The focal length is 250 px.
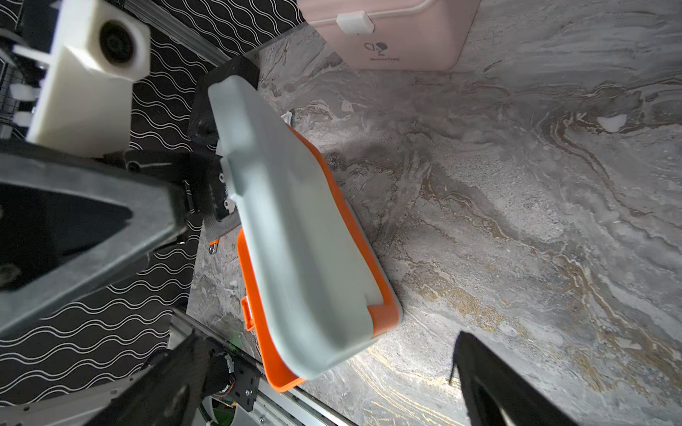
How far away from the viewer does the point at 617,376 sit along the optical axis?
24.8cm

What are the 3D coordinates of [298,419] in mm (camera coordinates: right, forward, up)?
(-73, 437, -327)

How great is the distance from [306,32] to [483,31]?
1.290ft

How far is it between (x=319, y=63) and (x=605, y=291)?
56.2cm

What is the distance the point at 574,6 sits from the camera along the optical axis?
30.7cm

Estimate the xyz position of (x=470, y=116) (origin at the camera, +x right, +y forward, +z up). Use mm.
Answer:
(180, 354, 126)

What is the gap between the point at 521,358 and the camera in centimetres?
28.7

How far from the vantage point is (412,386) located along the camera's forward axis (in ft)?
1.126

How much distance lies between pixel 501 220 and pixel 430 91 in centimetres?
20.9

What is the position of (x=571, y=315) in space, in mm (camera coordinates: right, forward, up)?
(237, 270, -98)

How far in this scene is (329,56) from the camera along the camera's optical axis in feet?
1.724

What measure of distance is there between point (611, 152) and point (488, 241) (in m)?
0.144

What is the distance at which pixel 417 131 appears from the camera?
394 millimetres

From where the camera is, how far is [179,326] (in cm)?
70.5

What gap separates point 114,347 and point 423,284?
787 mm

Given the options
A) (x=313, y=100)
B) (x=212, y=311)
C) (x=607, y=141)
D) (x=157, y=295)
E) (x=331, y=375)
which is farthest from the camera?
(x=157, y=295)

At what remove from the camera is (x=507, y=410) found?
0.234ft

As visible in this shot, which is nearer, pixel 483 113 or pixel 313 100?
pixel 483 113

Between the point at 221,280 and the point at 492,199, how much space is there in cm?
60.0

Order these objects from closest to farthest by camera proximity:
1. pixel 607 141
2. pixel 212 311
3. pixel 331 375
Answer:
pixel 607 141, pixel 331 375, pixel 212 311

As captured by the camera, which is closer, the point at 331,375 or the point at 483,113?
the point at 483,113

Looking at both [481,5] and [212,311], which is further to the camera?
[212,311]

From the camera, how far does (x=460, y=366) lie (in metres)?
0.097
